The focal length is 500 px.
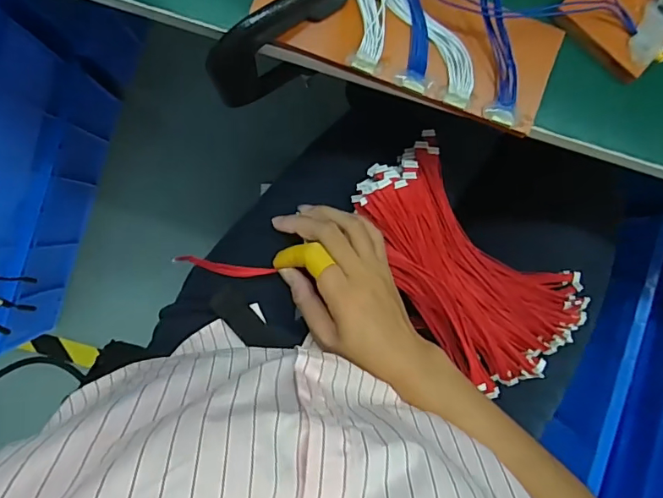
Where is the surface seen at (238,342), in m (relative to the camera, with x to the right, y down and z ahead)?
(-0.079, 0.078, 0.424)

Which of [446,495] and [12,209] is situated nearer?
[446,495]

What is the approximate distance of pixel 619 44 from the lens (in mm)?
328

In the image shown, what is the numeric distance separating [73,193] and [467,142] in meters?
0.778

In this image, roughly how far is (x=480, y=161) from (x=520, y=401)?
0.230 m

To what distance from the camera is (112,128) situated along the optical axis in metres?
0.981

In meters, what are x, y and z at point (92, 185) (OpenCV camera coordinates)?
(-0.489, -0.131, 0.996)

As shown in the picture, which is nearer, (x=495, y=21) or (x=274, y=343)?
(x=495, y=21)

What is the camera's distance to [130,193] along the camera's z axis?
1.010 meters

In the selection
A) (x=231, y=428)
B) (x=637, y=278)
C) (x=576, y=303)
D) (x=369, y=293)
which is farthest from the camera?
(x=637, y=278)

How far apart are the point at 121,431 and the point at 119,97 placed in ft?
2.753

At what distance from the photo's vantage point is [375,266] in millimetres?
409

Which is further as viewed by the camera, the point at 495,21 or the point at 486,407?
the point at 486,407

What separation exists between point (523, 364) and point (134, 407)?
1.088ft

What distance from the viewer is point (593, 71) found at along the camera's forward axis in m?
0.339

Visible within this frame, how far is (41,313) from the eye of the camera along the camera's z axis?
3.115 ft

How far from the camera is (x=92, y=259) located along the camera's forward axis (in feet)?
3.343

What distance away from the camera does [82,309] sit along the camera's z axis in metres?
1.018

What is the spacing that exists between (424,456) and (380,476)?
3.1 centimetres

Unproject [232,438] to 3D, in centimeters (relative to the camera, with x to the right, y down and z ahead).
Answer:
(-4.8, 9.1, 24.4)

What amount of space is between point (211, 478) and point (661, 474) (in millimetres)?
662

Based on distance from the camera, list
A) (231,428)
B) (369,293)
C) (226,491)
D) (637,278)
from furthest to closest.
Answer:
(637,278) → (369,293) → (231,428) → (226,491)

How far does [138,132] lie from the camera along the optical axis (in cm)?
97.2
